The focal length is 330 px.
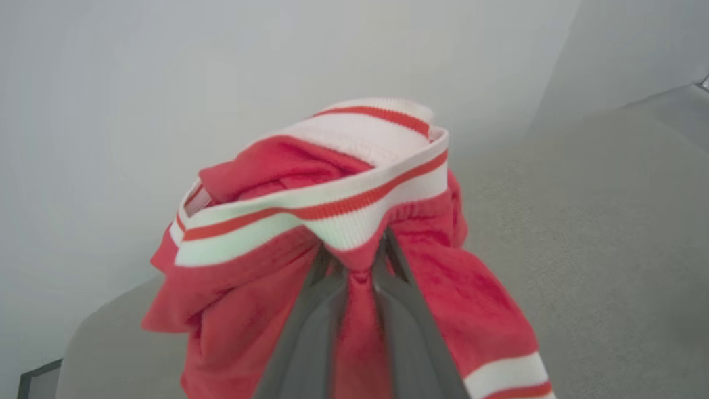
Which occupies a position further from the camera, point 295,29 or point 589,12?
point 589,12

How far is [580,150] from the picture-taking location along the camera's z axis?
594 mm

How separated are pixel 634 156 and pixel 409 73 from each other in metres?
0.445

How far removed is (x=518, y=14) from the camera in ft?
1.709

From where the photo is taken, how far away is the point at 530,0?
50.9cm

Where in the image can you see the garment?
(353,214)

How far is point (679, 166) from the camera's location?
0.563 m

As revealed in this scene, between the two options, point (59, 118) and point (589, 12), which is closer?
point (59, 118)

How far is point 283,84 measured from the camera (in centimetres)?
47.1

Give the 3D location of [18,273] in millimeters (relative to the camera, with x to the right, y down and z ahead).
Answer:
(-595, 132, 587)

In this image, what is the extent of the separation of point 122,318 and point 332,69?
0.449 metres

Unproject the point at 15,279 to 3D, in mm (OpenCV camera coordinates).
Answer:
(-609, 144, 595)

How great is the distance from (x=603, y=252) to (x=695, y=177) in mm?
291

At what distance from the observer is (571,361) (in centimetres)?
37.9

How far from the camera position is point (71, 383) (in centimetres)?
41.5

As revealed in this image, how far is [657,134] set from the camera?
626 mm

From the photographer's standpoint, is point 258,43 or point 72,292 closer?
point 258,43

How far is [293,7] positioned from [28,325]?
785 mm
